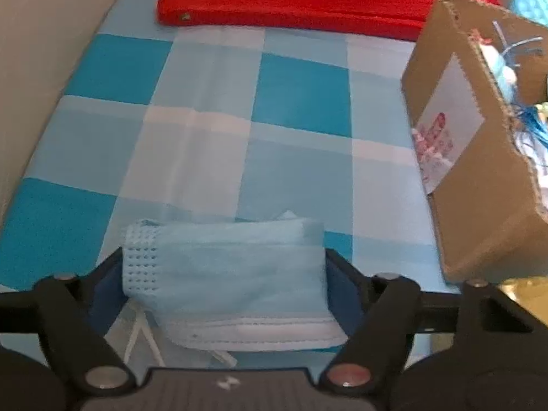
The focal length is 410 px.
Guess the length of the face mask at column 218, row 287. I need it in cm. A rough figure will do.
6cm
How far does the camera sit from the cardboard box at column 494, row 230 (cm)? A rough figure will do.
13cm
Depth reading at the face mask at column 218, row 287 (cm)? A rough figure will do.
12cm
